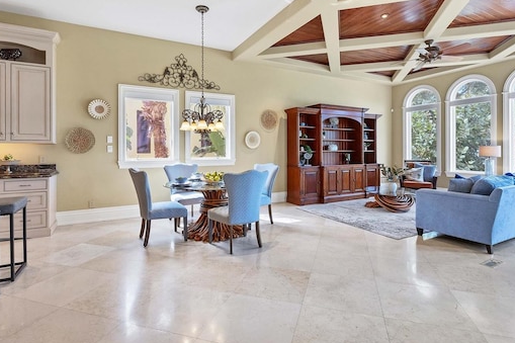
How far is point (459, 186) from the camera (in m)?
3.88
